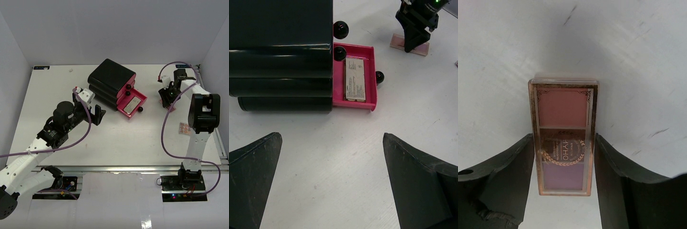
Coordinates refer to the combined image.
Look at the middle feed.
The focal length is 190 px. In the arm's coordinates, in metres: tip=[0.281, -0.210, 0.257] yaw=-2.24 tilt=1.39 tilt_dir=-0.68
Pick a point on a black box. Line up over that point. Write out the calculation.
Black box: at (270, 42)
Spot straight below the gripper: (329, 186)
Gap right in the picture ≈ -0.093 m
Gap up in the picture ≈ 0.169 m
Picture right, in the arm's axes = (cos(yaw), sin(yaw)) = (cos(-2.24), sin(-2.24)) = (-0.620, -0.784)
Picture up, in the arm's axes = (-sin(yaw), cos(yaw)) = (0.784, -0.620)
Move = gap right * picture right + gap up * picture up = -0.093 * (-0.620, -0.784) + 0.169 * (0.784, -0.620) = (0.190, -0.032) m
Goal = tip + move = (0.281, -0.210) + (0.190, -0.032) = (0.471, -0.242) m
Distance to move = sqrt(0.190^2 + (-0.032)^2) = 0.193 m
Lined up before the move (within 0.02 m)? 0.193 >= 0.02, so no
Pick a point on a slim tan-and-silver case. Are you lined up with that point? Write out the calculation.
Slim tan-and-silver case: at (355, 78)
Spot straight below the gripper: (329, 186)
Gap right in the picture ≈ 0.055 m
Gap up in the picture ≈ 0.237 m
Picture right, in the arm's axes = (cos(yaw), sin(yaw)) = (cos(-2.24), sin(-2.24)) = (-0.620, -0.784)
Picture up, in the arm's axes = (-sin(yaw), cos(yaw)) = (0.784, -0.620)
Move = gap right * picture right + gap up * picture up = 0.055 * (-0.620, -0.784) + 0.237 * (0.784, -0.620) = (0.152, -0.190) m
Goal = tip + move = (0.281, -0.210) + (0.152, -0.190) = (0.433, -0.400) m
Distance to move = sqrt(0.152^2 + (-0.190)^2) = 0.243 m
Lined up (within 0.02 m)? 0.243 >= 0.02, so no
